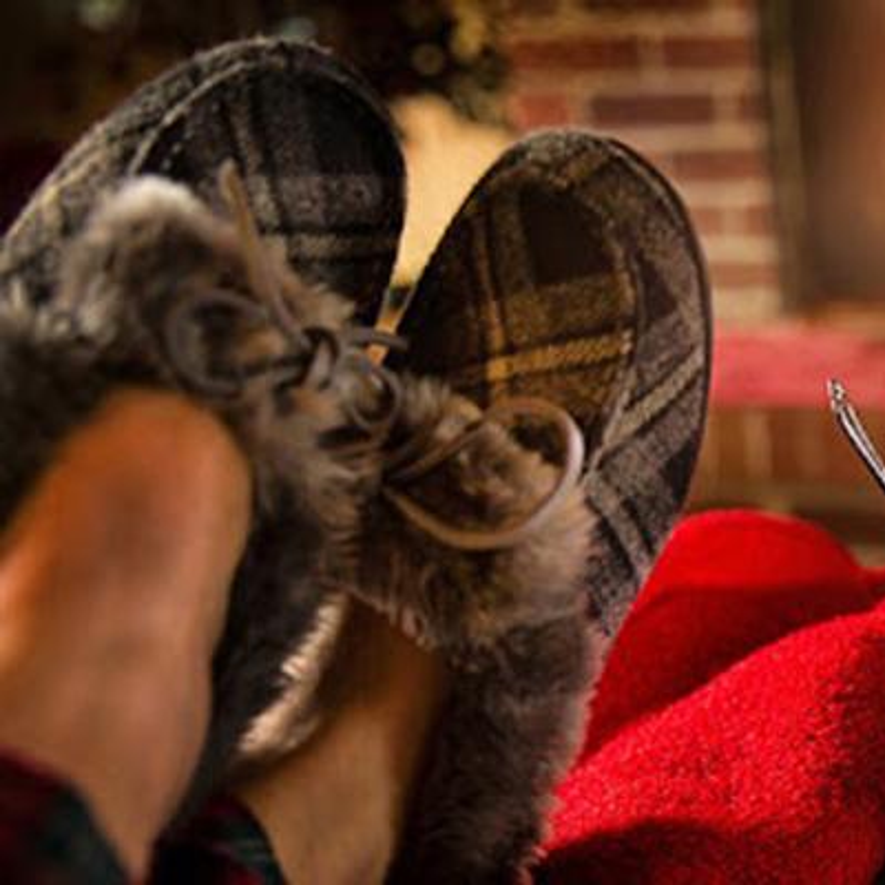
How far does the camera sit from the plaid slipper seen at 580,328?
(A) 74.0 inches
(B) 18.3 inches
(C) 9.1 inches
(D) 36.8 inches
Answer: D
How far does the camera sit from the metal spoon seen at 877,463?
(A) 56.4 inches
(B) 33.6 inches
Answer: B
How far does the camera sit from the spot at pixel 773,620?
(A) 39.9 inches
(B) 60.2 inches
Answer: A
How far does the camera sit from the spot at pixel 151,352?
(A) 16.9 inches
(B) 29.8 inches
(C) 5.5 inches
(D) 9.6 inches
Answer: B
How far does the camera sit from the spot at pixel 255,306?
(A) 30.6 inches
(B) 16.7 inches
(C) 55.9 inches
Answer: A
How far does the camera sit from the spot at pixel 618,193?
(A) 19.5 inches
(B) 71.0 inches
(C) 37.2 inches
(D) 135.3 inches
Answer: C
